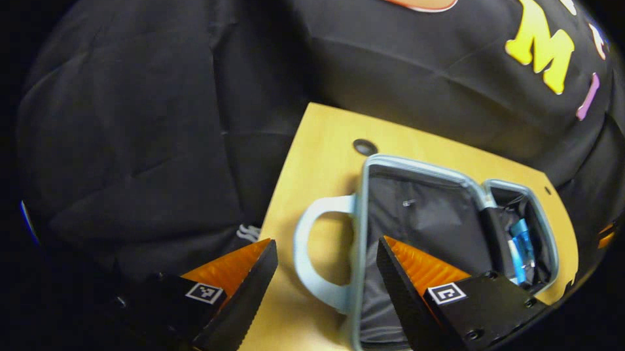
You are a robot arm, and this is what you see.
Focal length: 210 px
point 458,215 camera distance:
24 cm.
direct distance point 459,195–point 358,117:
31 cm.
lens-to-point 358,117 distance:
47 cm.
point 353,42 observed depth:
35 cm.
far object point 160,111 vs point 459,195:
Point 160,111.
point 196,221 distance from lens:
53 cm.
point 282,83 z distance from camera:
44 cm.
